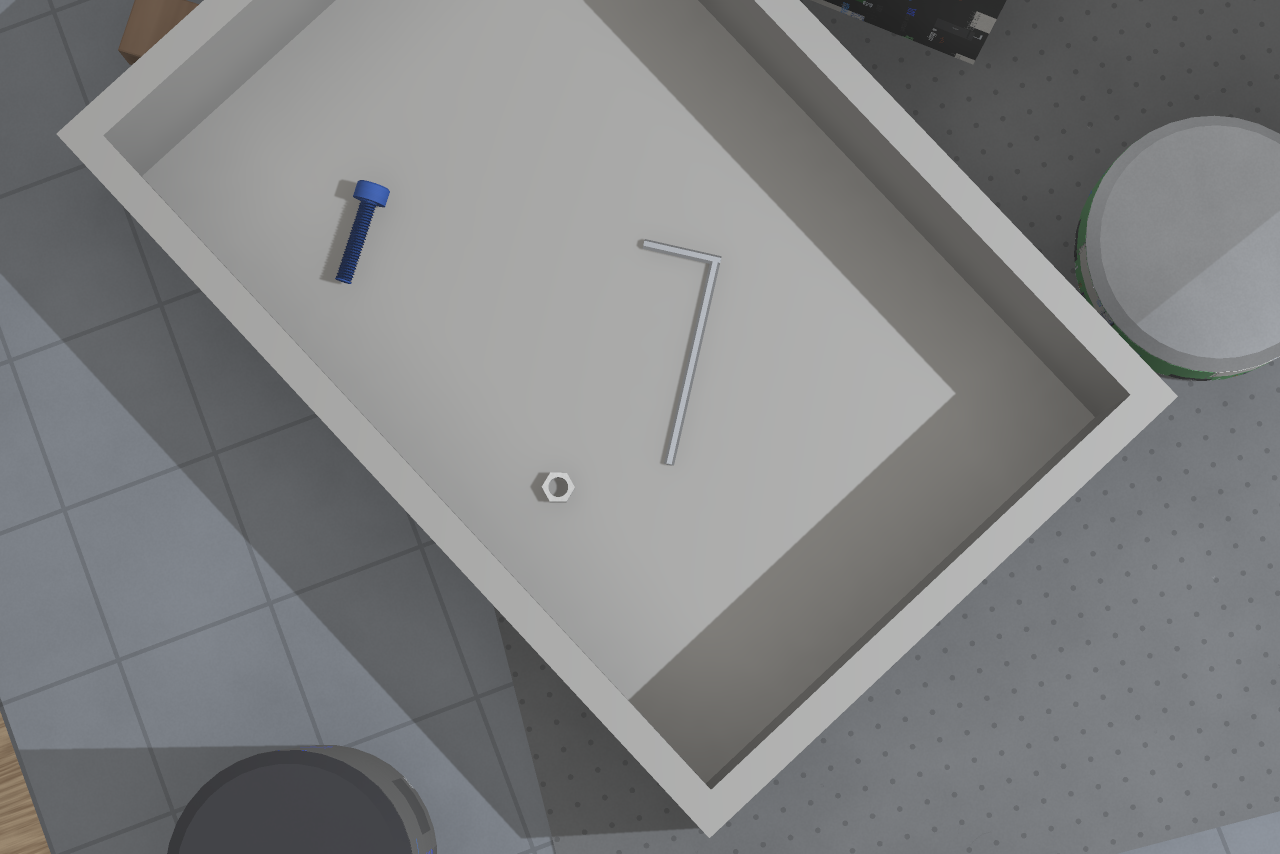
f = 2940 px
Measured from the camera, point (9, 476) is 99 cm away.
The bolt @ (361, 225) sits 99 cm from the camera.
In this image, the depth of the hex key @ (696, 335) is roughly 99 cm.
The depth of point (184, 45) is 93 cm.
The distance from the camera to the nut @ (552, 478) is 98 cm.
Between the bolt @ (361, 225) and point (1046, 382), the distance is 24 cm.
